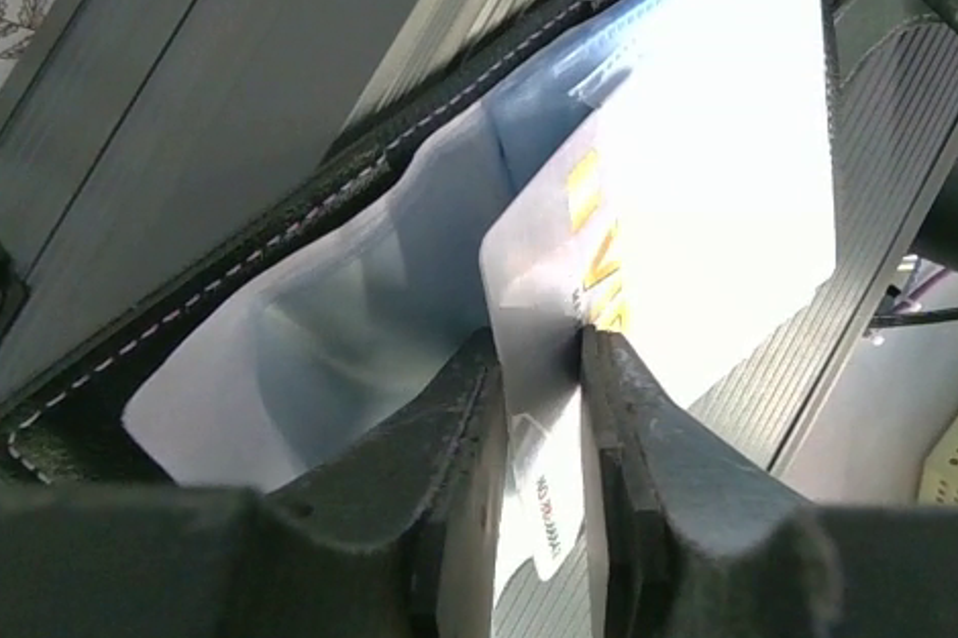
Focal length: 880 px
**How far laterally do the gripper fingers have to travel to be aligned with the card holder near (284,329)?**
I need to move sideways to line up with the card holder, and the move is 3.5 cm to the left.

